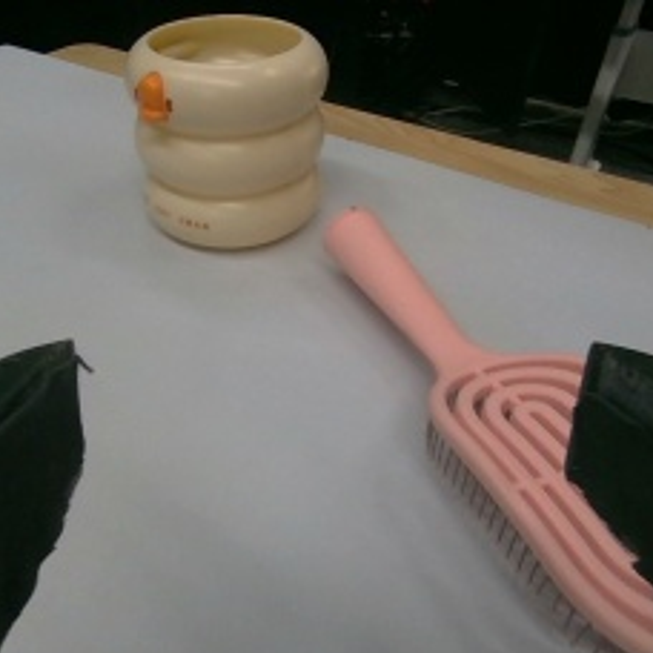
**Would taping a card over the right half of the image leave the pink vented hairbrush mostly uncovered?**
no

**If a curtain were drawn across the photo starting from the right edge, would the pink vented hairbrush be hidden before the centre is?**
yes

